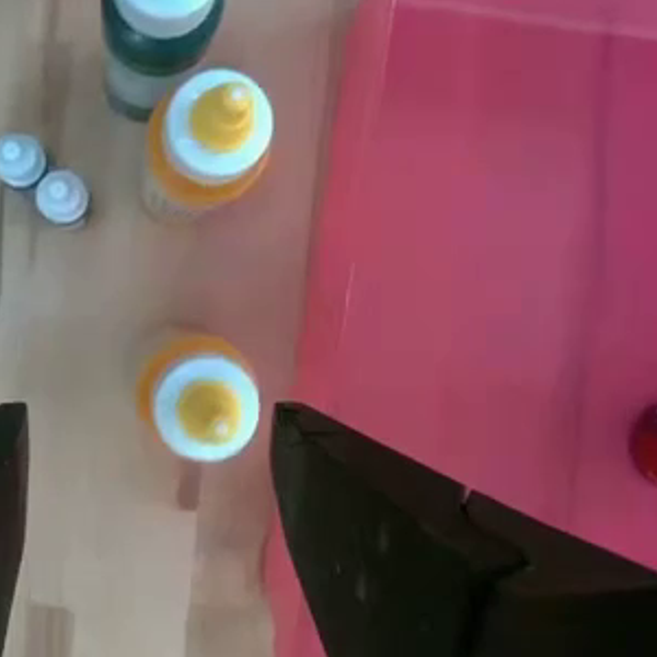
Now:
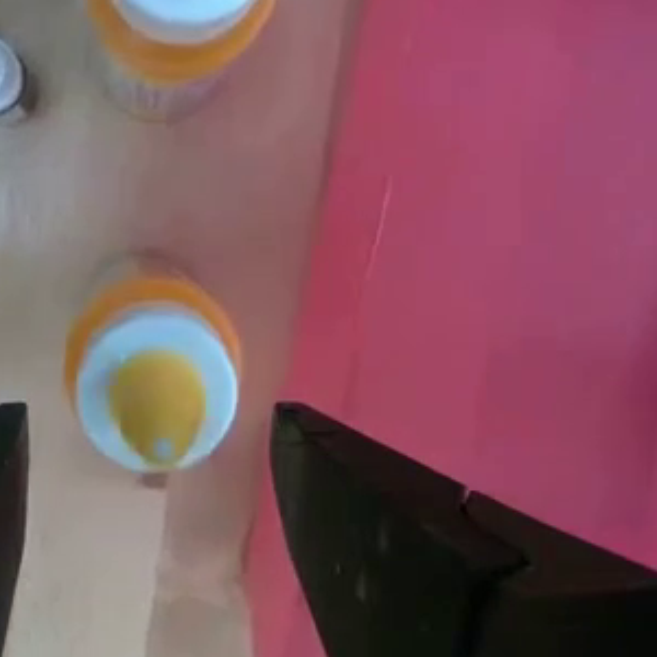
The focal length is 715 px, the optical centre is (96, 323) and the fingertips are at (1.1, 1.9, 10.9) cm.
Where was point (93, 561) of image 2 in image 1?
[140, 572]
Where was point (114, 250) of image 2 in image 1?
[155, 321]
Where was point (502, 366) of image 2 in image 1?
[452, 401]
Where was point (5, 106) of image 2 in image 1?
[76, 218]
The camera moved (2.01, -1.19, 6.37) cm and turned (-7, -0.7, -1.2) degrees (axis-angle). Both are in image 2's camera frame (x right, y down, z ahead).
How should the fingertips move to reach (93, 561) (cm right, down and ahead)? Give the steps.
In image 1: (140, 572)
Lens distortion: small
With the camera's turn undone = (140, 572) rotated by (7, 0.7, 1.2) degrees = (143, 479)
Parallax in y = 479 - 561 = -82 px
Pixels from centre = 479 - 323 = 156 px
Depth = (focal length * move down - pixels from centre * move ahead) / parallax = (715 * (-1.19) - 156 * 6.37) / (-82) = (-850.85 - 993.72) / (-82) = -1844.57 / (-82) = 22.5 cm
Right of the camera = (x - centre x) * depth / focal length = (93 - 96) * 22.5 / 715 = -0.1 cm
Down from the camera = (y - centre y) * depth / focal length = (561 - 323) * 22.5 / 715 = 7.5 cm
Offset = (right, down, depth) - fingertips = (-0.1, 7.5, 22.5) - (1.1, 1.9, 10.9) = (-1.2, 5.6, 11.6) cm
Between the fingers? no
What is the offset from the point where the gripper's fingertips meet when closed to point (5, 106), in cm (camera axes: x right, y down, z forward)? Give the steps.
In image 1: (76, 218)
Lens distortion: small
With the camera's turn undone = (76, 218) rotated by (7, 0.7, 1.2) degrees = (88, 126)
Parallax in x = 88 - 5 = 83 px
Pixels from centre = 88 - 96 = -8 px
Depth = (focal length * move right - pixels from centre * move ahead) / parallax = (715 * 2.01 - (-8) * 6.37) / 83 = (1437.15 - (-50.96)) / 83 = 1488.11 / 83 = 17.9 cm
Right of the camera = (x - centre x) * depth / focal length = (5 - 96) * 17.9 / 715 = -2.3 cm
Down from the camera = (y - centre y) * depth / focal length = (106 - 323) * 17.9 / 715 = -5.4 cm
Offset = (right, down, depth) - fingertips = (-2.3, -5.4, 17.9) - (1.1, 1.9, 10.9) = (-3.4, -7.3, 7.0) cm
Between the fingers? no
